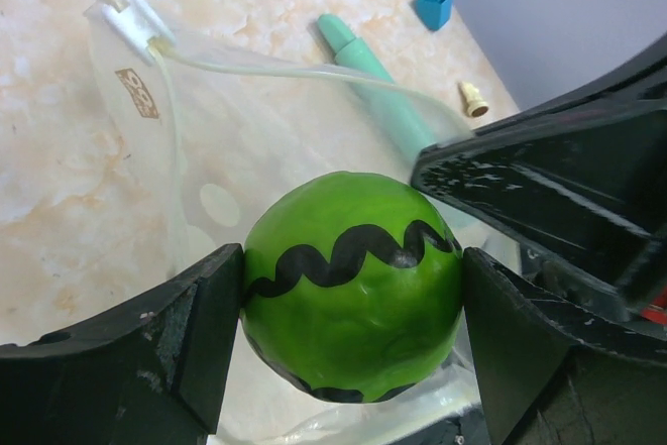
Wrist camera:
What depth would a depth sensor at the camera report for the glossy round green fruit? Answer: Approx. 12.3 centimetres.
Estimate how far the glossy round green fruit sits to the left or right of the gripper tips. Answer: 0.1 centimetres right.
